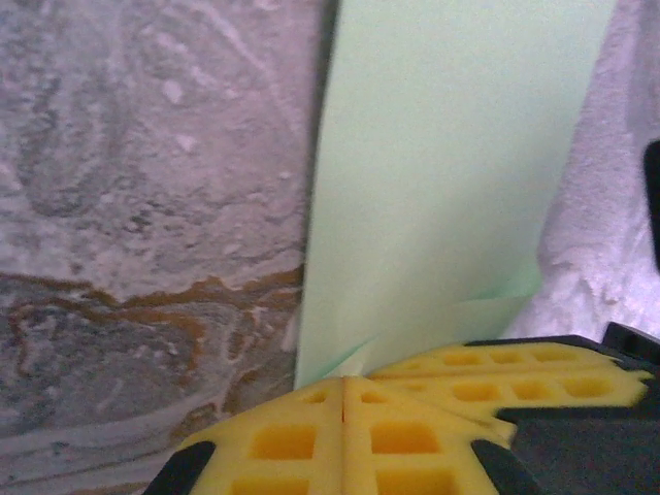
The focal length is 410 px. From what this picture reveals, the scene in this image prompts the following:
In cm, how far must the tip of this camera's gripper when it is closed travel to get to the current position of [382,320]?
2.2

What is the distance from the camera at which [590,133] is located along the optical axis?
134mm

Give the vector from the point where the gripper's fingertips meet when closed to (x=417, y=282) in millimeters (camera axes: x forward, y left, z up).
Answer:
(13, -20, 26)

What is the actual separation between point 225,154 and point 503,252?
98 mm

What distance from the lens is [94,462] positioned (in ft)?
0.223

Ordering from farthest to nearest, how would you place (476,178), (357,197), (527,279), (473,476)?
(527,279)
(476,178)
(357,197)
(473,476)

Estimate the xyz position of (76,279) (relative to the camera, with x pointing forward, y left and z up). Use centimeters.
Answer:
(5.6, 3.6, -0.4)

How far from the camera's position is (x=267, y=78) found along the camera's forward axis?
0.061 metres

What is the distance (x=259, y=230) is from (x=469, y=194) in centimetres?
6.0

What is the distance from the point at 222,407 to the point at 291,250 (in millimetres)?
35

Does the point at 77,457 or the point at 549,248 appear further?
the point at 549,248

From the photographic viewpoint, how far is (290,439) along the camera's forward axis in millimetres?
71

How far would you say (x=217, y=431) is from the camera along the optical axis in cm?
6.6

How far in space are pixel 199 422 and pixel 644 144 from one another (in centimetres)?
19.7

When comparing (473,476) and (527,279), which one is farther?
(527,279)

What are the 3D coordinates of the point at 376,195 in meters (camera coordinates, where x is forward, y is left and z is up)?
(0.085, -0.009, 0.011)

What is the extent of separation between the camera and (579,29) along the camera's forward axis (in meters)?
0.107

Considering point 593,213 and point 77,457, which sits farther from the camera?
point 593,213

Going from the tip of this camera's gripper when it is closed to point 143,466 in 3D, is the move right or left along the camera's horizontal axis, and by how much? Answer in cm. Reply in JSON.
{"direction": "left", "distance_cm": 3.7}

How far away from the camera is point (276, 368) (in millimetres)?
86

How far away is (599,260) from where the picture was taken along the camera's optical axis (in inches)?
7.49

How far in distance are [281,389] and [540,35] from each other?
105 mm

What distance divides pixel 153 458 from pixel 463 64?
0.100 metres

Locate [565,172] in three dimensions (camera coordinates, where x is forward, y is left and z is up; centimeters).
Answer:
(13.4, -7.7, 2.5)

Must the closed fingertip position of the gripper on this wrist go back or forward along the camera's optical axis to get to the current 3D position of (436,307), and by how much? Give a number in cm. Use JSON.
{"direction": "forward", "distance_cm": 2.4}

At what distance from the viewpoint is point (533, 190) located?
0.410 ft

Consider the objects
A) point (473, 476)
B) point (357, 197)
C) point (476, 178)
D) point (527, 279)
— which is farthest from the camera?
point (527, 279)
